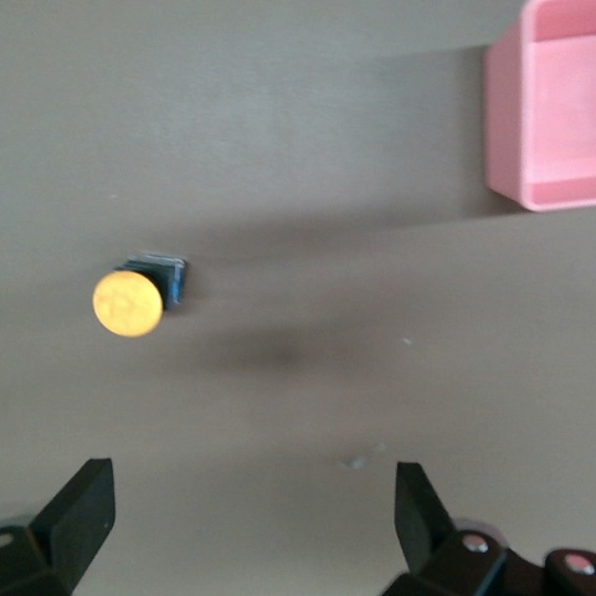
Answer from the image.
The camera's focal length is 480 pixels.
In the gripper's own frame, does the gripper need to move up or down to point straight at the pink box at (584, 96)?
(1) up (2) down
(1)
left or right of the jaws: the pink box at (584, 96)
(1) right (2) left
(1)
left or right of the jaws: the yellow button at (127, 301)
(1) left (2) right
(1)
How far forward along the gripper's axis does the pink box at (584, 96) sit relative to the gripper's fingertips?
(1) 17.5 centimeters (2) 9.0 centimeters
(1)
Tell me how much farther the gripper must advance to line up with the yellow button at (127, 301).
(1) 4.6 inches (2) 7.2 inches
(1)
